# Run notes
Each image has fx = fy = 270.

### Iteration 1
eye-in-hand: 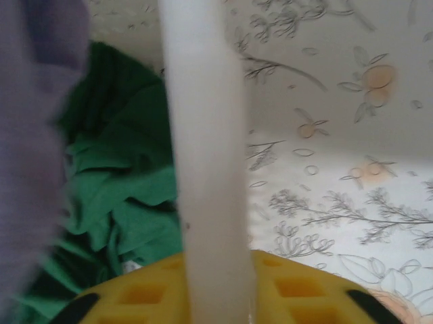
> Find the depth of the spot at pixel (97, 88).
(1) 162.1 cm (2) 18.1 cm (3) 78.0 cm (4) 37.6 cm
2
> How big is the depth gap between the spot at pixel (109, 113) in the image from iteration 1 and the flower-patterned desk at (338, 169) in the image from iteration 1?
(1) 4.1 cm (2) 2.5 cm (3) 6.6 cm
1

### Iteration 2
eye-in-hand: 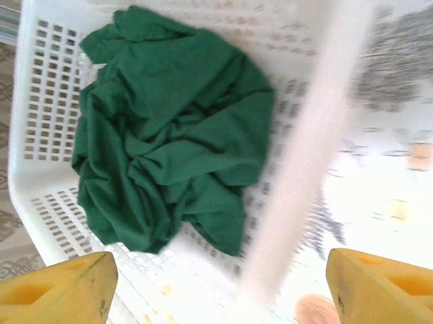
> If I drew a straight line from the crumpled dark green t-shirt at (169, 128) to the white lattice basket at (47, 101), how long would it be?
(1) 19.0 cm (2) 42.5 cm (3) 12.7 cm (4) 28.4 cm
1
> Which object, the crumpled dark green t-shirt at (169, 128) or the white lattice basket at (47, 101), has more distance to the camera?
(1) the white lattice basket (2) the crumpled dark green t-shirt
1
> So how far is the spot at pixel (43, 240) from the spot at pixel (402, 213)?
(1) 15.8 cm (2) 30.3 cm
2
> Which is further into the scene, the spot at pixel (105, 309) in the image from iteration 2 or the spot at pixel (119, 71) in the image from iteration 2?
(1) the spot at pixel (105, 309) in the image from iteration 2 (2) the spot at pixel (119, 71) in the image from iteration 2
2

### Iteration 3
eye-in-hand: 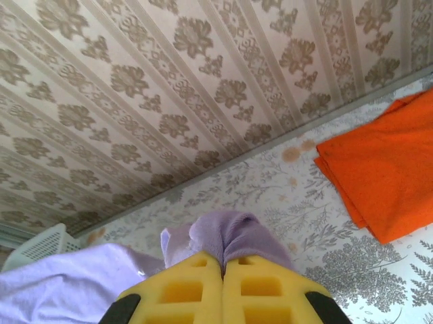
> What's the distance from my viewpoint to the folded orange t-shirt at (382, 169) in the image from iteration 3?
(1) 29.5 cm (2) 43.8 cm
2
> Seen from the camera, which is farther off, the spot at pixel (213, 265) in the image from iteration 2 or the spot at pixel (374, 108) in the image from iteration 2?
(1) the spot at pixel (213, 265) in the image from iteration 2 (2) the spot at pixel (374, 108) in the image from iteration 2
1
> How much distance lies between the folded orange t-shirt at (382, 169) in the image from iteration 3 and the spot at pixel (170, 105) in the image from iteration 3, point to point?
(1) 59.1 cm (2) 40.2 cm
2
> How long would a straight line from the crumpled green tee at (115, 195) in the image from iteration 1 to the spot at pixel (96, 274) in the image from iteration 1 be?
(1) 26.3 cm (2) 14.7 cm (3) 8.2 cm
3
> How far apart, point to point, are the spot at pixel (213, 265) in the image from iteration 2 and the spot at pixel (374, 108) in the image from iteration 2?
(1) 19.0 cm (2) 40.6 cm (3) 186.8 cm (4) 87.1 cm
1
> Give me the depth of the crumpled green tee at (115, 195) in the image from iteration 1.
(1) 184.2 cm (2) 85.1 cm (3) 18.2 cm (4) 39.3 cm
3
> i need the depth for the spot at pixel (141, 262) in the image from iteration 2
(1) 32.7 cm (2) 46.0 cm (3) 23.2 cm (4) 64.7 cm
1
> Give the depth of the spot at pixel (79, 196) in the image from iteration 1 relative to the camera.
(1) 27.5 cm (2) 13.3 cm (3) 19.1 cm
3
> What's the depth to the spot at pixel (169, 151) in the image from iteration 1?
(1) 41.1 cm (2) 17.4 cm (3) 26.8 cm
2
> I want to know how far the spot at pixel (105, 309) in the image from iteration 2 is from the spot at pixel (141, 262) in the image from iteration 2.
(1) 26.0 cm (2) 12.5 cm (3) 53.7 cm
1
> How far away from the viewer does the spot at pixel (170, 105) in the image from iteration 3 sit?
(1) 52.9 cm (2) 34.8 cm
1
